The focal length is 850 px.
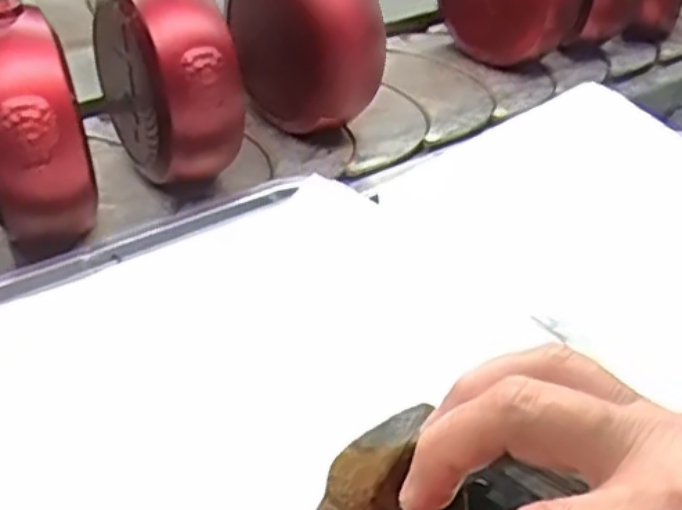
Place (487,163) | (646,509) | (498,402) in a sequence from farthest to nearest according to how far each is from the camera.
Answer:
(487,163) > (498,402) > (646,509)

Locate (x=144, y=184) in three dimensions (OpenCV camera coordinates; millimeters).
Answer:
(-140, -50, 615)

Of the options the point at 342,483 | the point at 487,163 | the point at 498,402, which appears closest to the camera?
the point at 498,402

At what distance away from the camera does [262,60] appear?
0.690 m

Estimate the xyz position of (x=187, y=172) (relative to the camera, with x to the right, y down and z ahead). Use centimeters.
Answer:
(-10.3, -5.6, 58.2)

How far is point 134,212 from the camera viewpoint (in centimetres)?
58.4

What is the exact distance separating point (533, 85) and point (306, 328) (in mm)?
338

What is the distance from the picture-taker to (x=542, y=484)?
22.7 cm

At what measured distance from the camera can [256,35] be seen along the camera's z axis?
0.679 meters

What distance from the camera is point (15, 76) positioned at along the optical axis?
0.482 meters

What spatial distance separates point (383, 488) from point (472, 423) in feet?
0.153

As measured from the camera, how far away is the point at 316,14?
64.3 cm

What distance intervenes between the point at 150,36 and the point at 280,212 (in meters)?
0.132

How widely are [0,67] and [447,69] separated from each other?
0.424 meters

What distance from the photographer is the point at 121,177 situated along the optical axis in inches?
25.03

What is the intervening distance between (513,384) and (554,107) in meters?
0.571

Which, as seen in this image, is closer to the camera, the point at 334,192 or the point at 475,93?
the point at 334,192

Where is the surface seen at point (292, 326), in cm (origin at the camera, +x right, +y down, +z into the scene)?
(-3.2, 4.8, 56.6)

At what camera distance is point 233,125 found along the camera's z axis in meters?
0.566

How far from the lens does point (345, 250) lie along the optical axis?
0.568 metres

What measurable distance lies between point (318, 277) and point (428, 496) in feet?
1.095

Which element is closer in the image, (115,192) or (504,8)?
(115,192)

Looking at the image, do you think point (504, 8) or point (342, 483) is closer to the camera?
point (342, 483)
